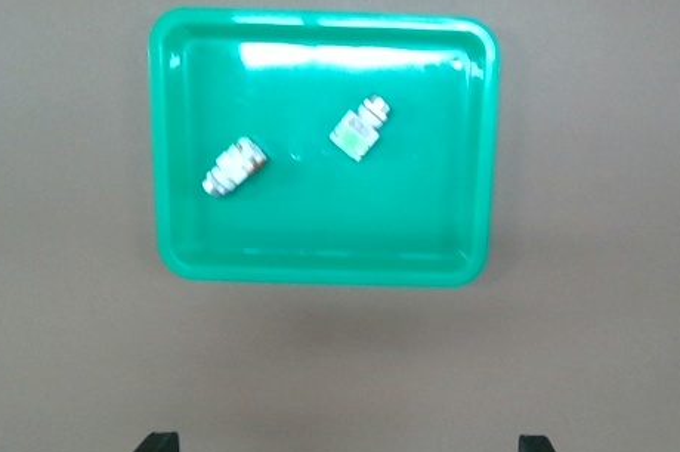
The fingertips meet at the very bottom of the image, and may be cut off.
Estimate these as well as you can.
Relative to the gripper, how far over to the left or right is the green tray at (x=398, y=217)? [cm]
Probably 2.1 cm right.
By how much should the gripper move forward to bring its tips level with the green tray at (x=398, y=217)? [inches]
I'd say 17.4 in.
